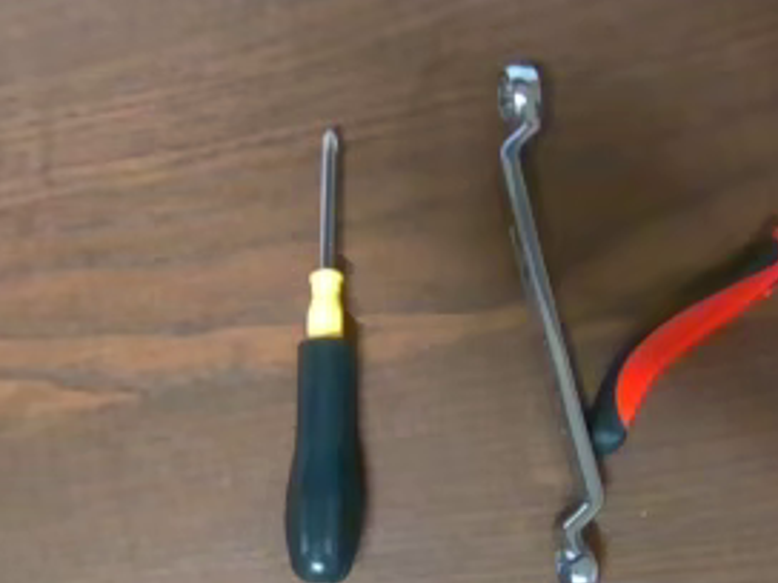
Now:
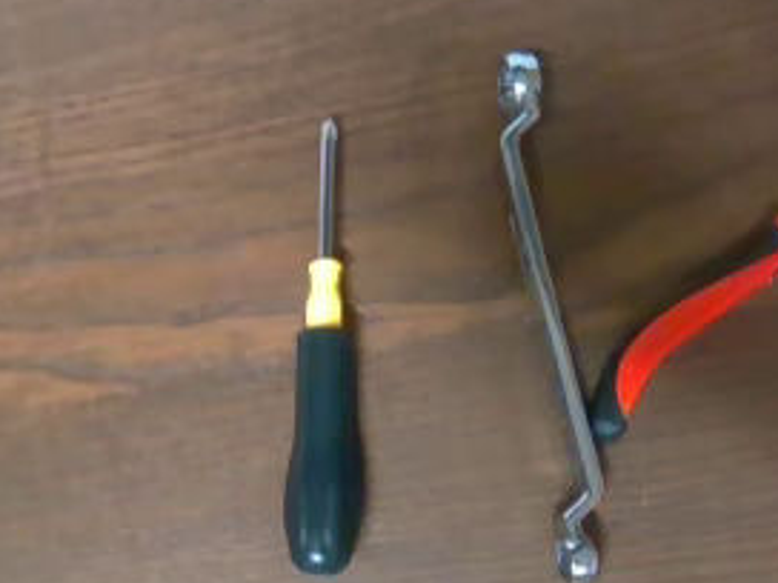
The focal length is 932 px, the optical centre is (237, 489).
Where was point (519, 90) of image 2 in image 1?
[519, 101]
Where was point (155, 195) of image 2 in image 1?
[157, 205]
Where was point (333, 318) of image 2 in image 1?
[334, 328]
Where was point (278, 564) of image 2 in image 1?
[279, 573]
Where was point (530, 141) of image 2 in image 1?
[530, 152]
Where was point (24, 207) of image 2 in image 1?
[26, 216]
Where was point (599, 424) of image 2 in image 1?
[598, 434]
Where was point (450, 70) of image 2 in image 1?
[450, 81]
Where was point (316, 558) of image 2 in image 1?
[316, 567]
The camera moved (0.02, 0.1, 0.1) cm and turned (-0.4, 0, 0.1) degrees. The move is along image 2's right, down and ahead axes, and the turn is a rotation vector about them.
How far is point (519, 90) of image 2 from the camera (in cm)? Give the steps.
In image 1: (519, 101)
Lens distortion: small
With the camera's turn undone = (519, 101) rotated by (0.4, 0, -0.1) degrees = (519, 93)
Disparity in y = 93 - 90 = 3 px, too small to triangulate
Depth by eye ≈ 28.4 cm
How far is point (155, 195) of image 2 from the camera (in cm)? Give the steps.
In image 1: (157, 205)
Lens distortion: small
With the camera's turn undone = (157, 205) rotated by (0.4, 0, -0.1) degrees = (156, 198)
Disparity in y = 198 - 195 = 3 px, too small to triangulate
Depth by eye ≈ 32.2 cm
